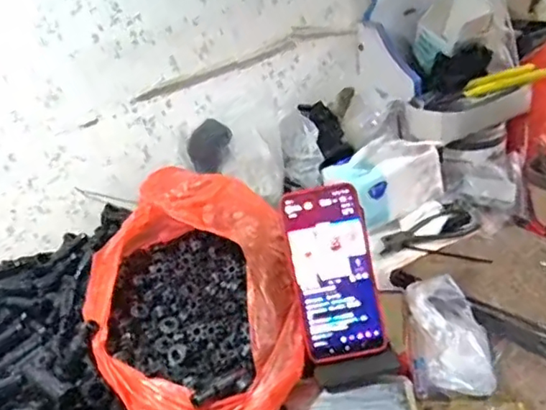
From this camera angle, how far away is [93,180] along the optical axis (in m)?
0.81

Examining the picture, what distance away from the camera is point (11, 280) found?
2.465ft

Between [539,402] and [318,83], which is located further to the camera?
[318,83]

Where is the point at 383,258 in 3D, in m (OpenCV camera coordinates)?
(0.150, 0.073, 0.787)

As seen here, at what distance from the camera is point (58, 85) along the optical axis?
29.13 inches

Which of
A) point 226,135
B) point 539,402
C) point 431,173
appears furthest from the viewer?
point 431,173

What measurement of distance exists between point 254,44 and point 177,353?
503 mm

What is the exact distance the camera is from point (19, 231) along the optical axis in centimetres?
77.9

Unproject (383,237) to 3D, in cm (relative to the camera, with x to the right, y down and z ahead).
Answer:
(15.6, 4.6, 81.3)

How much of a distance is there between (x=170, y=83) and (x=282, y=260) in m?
0.37

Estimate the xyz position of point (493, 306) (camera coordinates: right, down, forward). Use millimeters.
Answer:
(256, 118, 672)

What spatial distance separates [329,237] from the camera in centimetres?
55.9

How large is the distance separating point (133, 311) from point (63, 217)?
0.27m

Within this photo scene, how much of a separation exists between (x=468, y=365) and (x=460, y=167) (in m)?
0.36

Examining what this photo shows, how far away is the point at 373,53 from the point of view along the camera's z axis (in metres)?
0.95

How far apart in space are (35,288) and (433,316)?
49.4 centimetres

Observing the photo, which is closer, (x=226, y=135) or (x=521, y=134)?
(x=226, y=135)

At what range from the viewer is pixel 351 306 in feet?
1.83

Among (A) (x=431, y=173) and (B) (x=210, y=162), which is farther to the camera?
(A) (x=431, y=173)

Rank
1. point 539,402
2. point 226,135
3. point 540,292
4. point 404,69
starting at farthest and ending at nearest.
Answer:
1. point 404,69
2. point 226,135
3. point 540,292
4. point 539,402

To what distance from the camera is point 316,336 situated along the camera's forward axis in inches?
21.83

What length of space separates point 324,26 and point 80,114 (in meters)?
0.41

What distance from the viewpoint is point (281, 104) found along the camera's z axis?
3.046 ft
